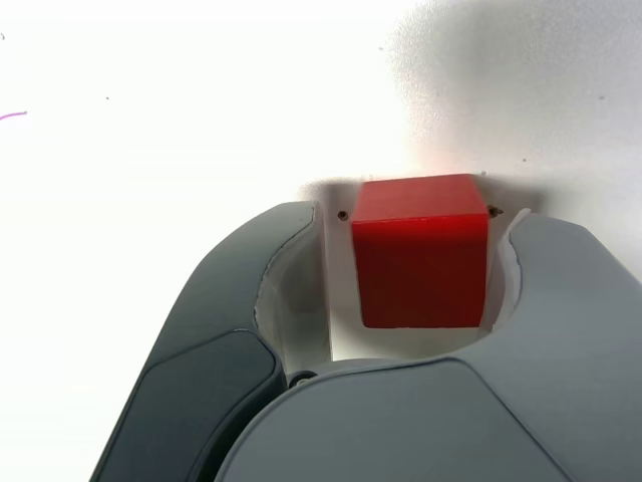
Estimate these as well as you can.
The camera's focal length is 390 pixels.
Along the camera's viewing axis, the red cube is 115 millimeters out.
The red cube is approximately 39 millimeters in width.
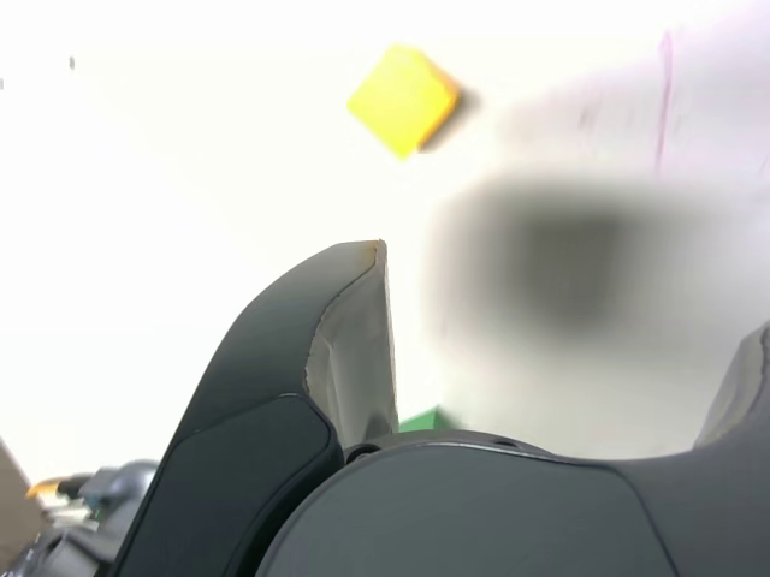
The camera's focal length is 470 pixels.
Along the camera's viewing axis, the yellow cube is 233 millimeters out.
The yellow cube is approximately 42 millimeters in width.
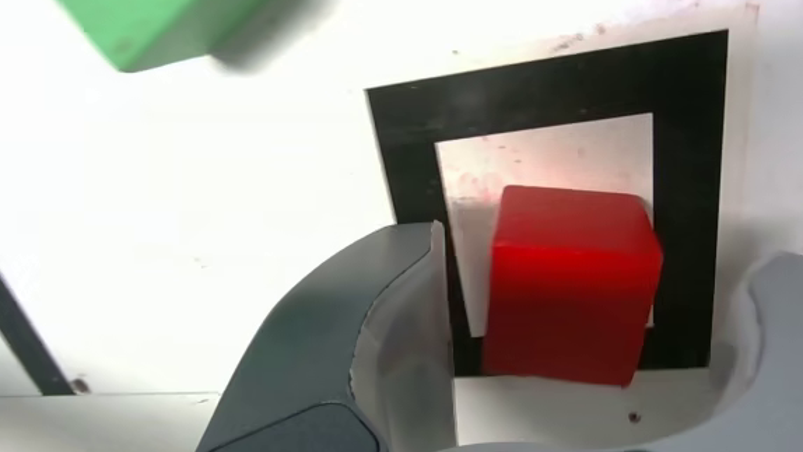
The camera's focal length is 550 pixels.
Along the camera's viewing axis, the green cube at pixel (154, 4) is 118 millimeters out.
